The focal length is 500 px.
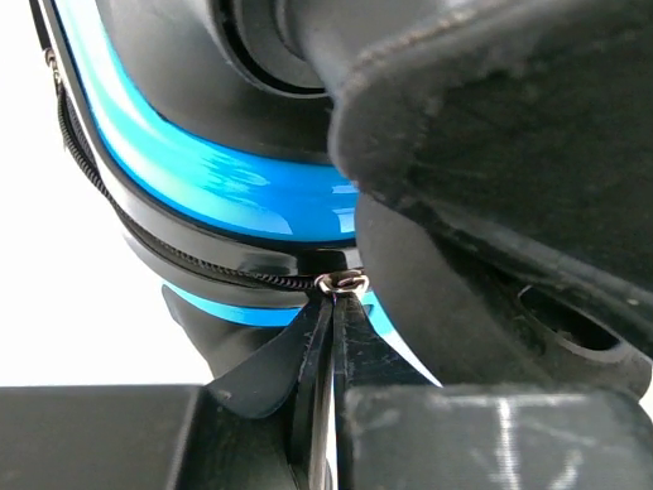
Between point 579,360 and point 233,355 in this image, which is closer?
point 579,360

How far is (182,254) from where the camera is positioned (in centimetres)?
14.6

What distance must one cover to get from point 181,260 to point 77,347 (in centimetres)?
12.7

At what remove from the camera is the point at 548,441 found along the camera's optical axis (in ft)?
0.101

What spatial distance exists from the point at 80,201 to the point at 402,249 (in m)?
0.260

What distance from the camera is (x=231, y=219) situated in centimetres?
12.8

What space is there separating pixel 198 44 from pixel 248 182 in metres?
0.034

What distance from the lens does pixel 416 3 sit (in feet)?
0.198

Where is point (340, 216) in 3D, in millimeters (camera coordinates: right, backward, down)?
(4, -126, -7)

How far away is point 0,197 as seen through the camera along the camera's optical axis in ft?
0.910

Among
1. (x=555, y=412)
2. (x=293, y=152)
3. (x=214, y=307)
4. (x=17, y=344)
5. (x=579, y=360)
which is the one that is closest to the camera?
(x=555, y=412)

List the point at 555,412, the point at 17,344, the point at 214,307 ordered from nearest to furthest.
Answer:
the point at 555,412
the point at 214,307
the point at 17,344

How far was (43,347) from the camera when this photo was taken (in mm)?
237

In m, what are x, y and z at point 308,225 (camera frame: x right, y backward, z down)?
(-0.004, -0.127, -0.005)

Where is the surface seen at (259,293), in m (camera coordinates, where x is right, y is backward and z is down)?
(-0.020, -0.150, 0.015)

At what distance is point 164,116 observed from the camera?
0.373ft

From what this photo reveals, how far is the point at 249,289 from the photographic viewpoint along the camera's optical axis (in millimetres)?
149

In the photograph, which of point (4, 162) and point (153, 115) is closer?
point (153, 115)

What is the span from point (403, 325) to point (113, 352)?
0.204 m

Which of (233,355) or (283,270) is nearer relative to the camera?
(283,270)

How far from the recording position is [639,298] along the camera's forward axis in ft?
0.153

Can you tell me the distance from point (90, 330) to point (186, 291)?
11.6 cm

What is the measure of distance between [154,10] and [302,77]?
0.030 metres
